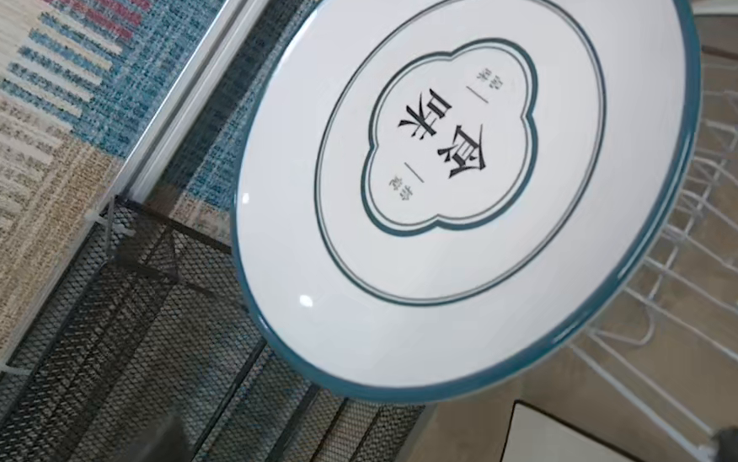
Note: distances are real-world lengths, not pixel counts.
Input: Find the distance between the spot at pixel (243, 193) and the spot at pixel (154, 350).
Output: ~39.4cm
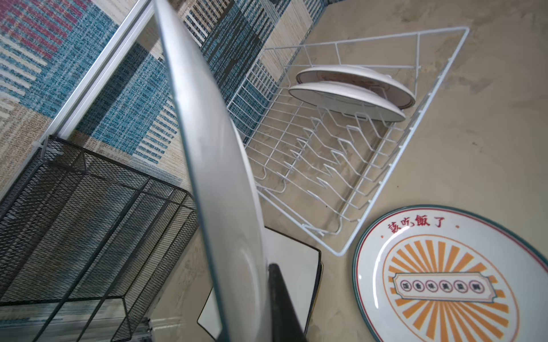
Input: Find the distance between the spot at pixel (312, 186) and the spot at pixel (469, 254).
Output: ~24.4cm
